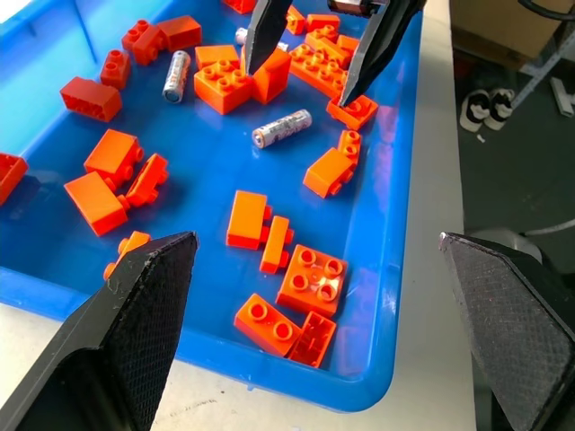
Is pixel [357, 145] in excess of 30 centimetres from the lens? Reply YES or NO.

NO.

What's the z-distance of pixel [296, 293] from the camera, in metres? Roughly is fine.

0.18 metres or so.

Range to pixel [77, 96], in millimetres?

217 millimetres.

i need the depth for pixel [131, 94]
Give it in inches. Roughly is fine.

Close to 10 inches.

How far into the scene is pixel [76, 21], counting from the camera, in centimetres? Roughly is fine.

Roughly 22 centimetres from the viewpoint.

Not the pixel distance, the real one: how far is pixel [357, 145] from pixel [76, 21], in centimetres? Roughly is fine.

The distance is about 20 centimetres.

